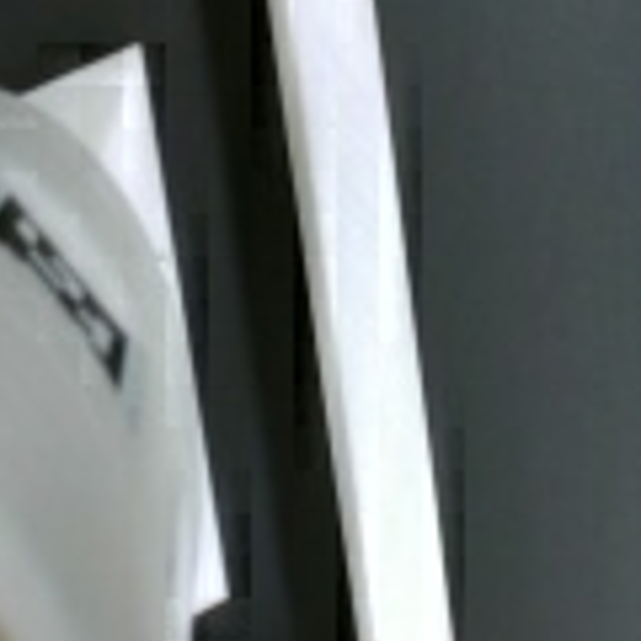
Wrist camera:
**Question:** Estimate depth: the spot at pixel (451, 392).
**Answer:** 244 mm.

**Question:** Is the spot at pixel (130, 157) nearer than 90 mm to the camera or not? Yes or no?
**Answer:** No.

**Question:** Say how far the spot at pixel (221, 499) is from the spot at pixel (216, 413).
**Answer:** 14 mm.

